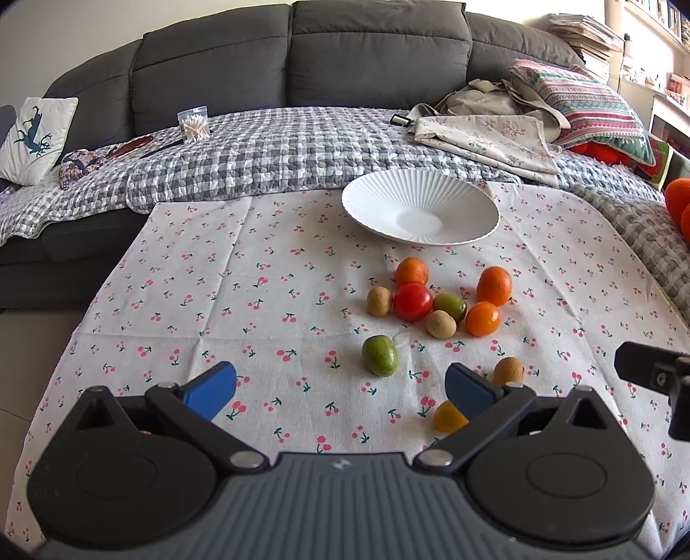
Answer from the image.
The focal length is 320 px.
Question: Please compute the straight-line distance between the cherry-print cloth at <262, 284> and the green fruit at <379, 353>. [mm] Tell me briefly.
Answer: Around 168mm.

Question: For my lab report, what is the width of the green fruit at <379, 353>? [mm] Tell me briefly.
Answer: Maybe 28mm.

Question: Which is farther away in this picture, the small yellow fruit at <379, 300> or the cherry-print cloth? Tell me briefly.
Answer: Probably the cherry-print cloth.

